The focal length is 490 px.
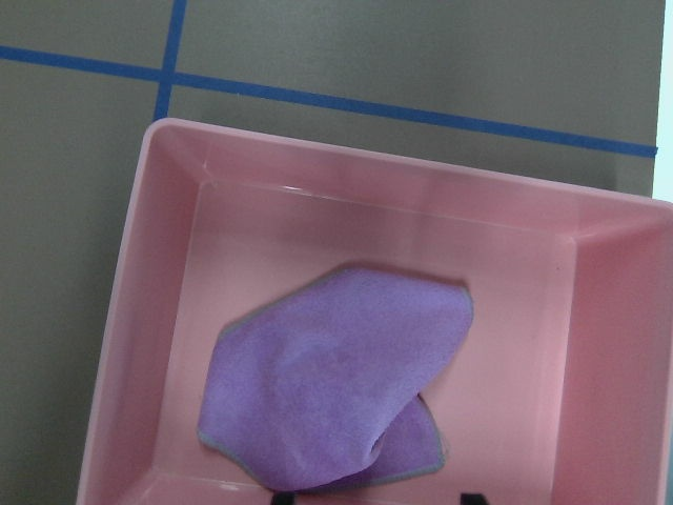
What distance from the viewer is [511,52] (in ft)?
1.311

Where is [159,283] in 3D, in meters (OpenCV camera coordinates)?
(-0.118, 0.022, 0.323)

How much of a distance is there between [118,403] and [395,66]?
31.5 centimetres

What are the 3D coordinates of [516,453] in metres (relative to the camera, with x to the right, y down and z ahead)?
(0.137, 0.156, 0.373)

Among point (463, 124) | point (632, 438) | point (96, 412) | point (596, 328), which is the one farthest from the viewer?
point (463, 124)

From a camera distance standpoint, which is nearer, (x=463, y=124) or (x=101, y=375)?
(x=101, y=375)

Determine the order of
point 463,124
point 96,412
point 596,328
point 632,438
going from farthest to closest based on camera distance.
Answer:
point 463,124 → point 596,328 → point 632,438 → point 96,412

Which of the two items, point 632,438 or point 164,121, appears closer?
point 164,121

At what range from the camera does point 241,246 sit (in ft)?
1.219

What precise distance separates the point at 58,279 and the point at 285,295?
0.560 feet

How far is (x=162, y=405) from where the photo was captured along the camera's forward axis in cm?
35.9

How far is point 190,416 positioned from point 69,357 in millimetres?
100

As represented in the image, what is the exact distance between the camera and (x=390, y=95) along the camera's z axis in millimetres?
391

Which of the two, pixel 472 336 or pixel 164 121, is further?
pixel 472 336

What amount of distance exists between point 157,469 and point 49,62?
1.053 feet

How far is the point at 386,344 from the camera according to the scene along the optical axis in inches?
13.84

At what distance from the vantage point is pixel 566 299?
0.384m

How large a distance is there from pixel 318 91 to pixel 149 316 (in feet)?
0.698

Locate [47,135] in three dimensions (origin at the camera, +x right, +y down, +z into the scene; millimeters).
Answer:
(-223, -89, 373)

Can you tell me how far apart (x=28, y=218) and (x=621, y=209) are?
417 mm

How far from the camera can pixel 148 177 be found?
11.04 inches

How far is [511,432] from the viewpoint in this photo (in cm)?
37.4

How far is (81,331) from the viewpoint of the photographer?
14.30 inches
